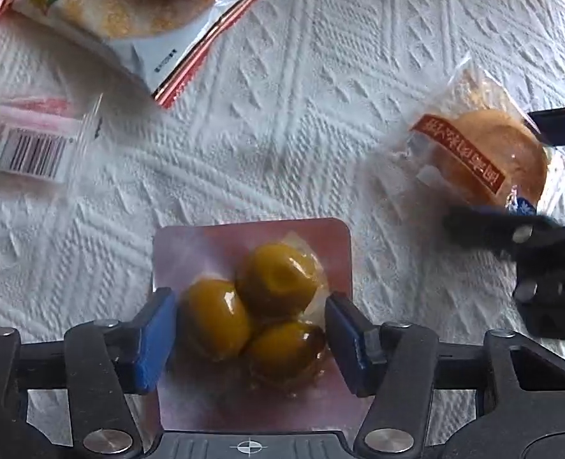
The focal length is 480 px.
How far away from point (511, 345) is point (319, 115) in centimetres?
13.4

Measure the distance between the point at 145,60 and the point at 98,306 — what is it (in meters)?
0.098

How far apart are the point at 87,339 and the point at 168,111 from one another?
0.123 metres

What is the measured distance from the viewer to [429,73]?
0.715 ft

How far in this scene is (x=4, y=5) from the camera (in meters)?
0.180

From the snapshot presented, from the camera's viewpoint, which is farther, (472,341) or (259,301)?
(472,341)

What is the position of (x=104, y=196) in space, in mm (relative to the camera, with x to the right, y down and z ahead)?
(-69, -12, 176)

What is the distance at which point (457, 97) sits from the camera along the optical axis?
0.642 feet

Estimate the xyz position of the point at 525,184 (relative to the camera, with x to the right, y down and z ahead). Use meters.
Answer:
(0.106, -0.018, 0.188)

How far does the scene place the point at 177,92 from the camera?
0.182 meters

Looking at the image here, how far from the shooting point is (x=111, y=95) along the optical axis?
0.614 ft

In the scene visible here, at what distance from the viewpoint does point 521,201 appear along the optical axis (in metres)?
0.186

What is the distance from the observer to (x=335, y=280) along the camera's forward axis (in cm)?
18.2

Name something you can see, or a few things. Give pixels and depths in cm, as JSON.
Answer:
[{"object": "white textured cloth", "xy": [309, 73], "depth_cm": 20.6}]

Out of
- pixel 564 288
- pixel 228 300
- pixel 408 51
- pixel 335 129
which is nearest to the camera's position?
pixel 564 288

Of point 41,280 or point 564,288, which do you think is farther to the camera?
point 41,280

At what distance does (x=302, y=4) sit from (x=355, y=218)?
0.360 ft

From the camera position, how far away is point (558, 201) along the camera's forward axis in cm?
21.3
